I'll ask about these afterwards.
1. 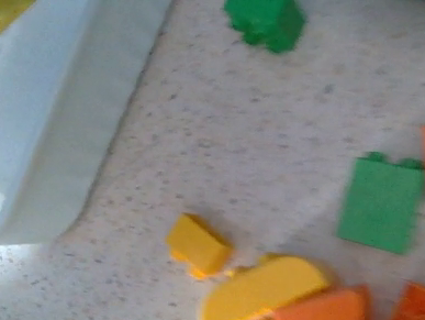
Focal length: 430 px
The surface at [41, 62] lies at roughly 32.9 cm from the camera.
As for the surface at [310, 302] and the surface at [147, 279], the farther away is the surface at [147, 279].
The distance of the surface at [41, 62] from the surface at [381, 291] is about 27.8 cm.
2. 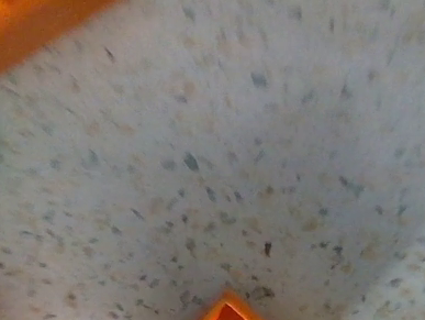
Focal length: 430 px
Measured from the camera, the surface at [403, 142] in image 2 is 10.1 cm away.
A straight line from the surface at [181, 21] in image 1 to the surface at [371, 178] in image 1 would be 15.7 cm long.
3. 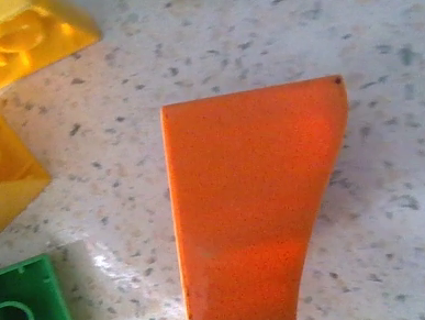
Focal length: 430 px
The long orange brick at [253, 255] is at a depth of 7.8 cm.
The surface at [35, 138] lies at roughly 13.9 cm from the camera.
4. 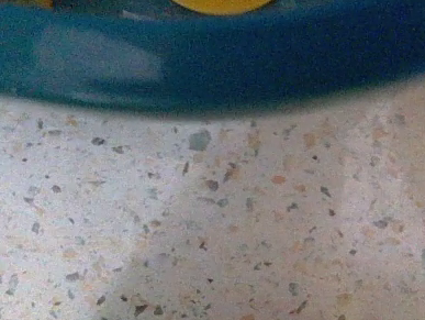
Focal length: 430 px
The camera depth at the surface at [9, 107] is 10.0 cm.
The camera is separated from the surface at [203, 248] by 9.3 cm.
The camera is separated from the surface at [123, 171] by 9.6 cm.
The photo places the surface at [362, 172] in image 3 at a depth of 11.5 cm.
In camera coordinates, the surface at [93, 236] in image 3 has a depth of 13.5 cm.
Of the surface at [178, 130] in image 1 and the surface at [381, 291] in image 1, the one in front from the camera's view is the surface at [381, 291] in image 1.
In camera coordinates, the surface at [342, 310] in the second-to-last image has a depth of 11.7 cm.
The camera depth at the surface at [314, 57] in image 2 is 10.5 cm.
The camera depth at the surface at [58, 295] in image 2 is 12.0 cm.
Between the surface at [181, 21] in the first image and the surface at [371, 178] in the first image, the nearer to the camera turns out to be the surface at [371, 178] in the first image.
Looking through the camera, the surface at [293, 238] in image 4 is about 9.0 cm away.
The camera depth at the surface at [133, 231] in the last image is 9.5 cm.
